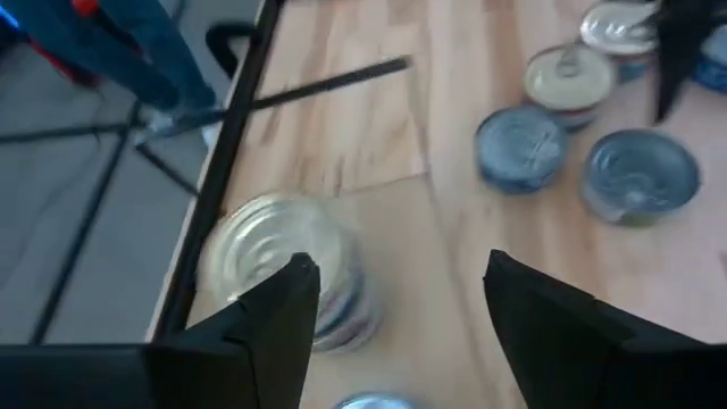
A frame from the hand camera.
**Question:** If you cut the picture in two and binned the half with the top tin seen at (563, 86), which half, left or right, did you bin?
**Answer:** Right.

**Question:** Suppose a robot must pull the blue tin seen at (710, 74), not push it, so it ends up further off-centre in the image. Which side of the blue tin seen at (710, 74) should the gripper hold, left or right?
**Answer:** Right.

